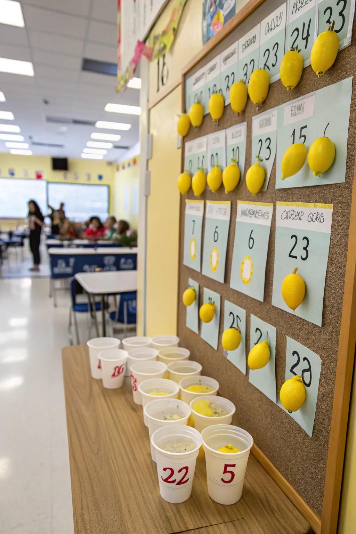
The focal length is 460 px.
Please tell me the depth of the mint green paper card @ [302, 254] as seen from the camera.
0.719 m

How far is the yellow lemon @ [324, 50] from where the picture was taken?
0.660 m

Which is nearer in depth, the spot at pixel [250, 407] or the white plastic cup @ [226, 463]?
the white plastic cup @ [226, 463]

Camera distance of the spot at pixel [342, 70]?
0.659 m

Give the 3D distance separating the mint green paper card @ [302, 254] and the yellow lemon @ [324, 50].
0.294 m

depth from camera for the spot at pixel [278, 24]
0.748 m

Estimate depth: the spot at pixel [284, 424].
0.762 m

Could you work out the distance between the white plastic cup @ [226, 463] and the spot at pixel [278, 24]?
0.701 m

